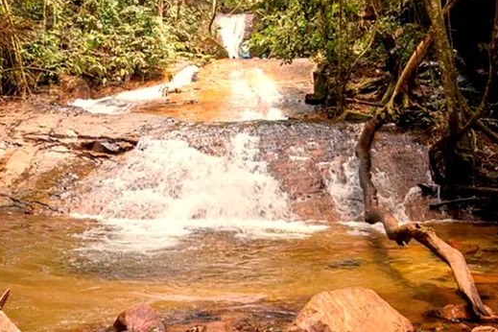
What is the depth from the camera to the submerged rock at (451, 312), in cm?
381.2
